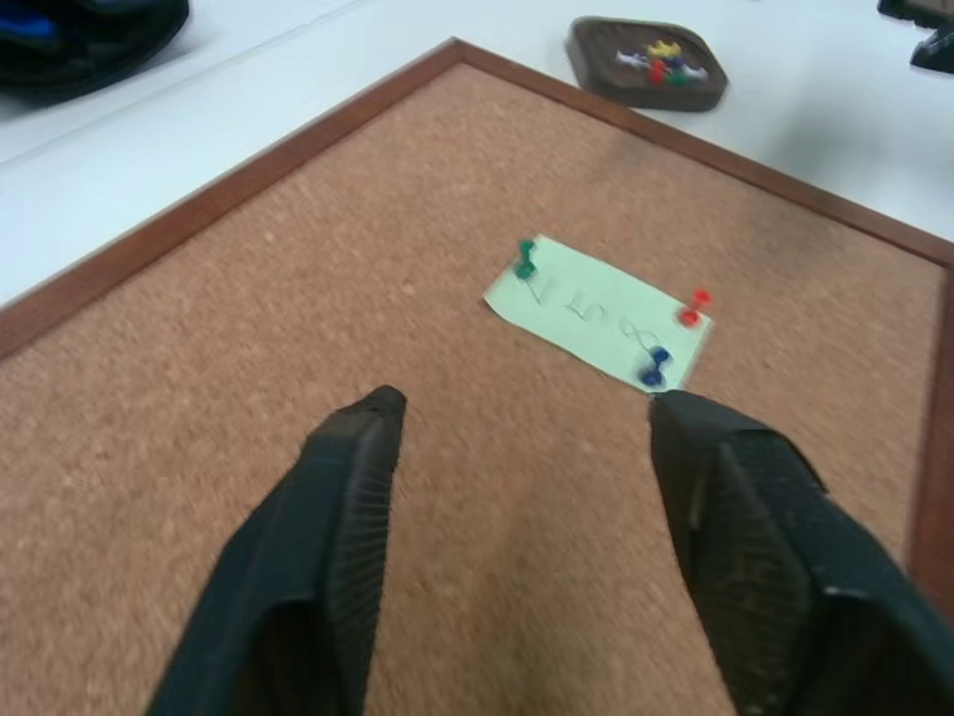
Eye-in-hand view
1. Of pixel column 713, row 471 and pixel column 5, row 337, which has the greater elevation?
Pixel column 713, row 471 is higher.
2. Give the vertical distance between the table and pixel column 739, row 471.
Its height is 109 millimetres.
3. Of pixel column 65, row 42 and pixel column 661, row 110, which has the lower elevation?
It's pixel column 661, row 110.
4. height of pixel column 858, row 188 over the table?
Its height is 0 millimetres.
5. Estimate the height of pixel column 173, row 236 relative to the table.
Its height is 15 millimetres.
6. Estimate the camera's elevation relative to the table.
It's 170 millimetres up.
